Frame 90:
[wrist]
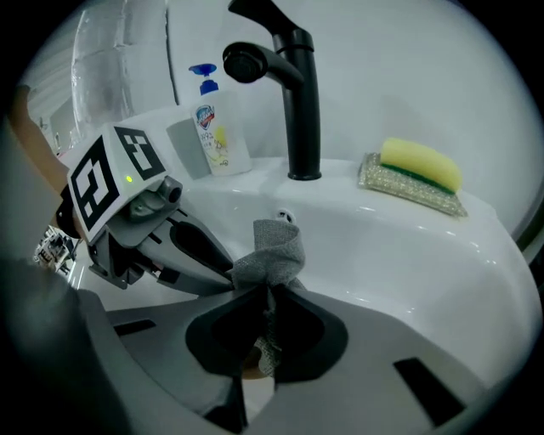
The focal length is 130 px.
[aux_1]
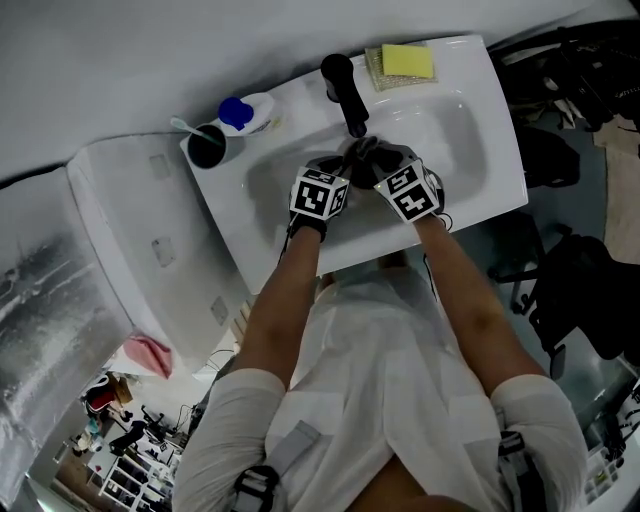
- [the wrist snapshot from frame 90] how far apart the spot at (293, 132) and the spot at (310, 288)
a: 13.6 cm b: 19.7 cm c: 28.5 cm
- b
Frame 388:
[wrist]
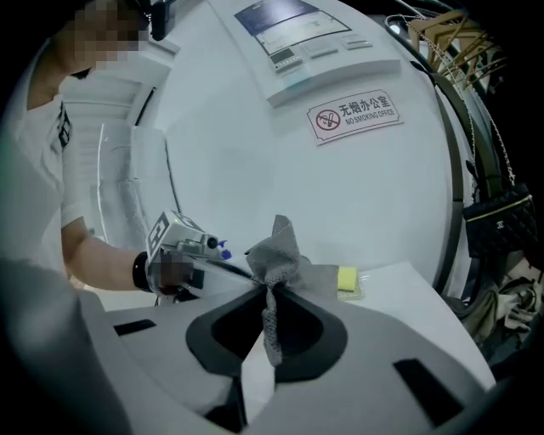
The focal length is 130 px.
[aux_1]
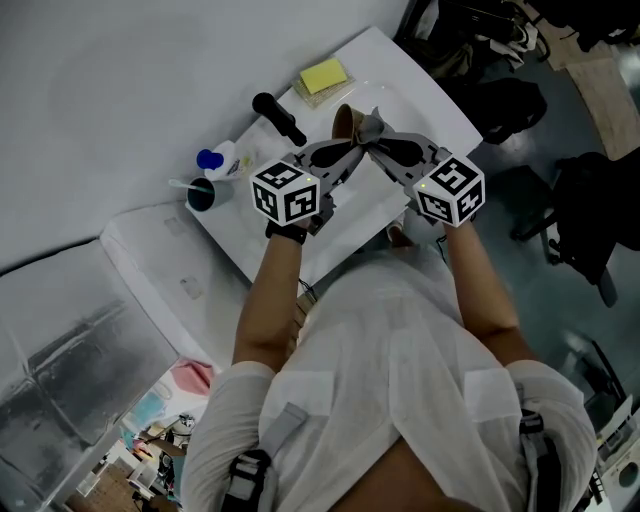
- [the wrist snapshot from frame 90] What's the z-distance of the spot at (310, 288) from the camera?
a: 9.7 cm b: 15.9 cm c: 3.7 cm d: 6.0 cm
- b
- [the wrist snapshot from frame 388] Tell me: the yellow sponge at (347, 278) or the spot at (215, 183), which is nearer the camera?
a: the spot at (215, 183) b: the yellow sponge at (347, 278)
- b
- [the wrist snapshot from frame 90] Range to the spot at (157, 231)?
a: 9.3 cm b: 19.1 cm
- a
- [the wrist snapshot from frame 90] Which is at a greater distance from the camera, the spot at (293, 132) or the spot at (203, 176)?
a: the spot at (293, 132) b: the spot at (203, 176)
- b
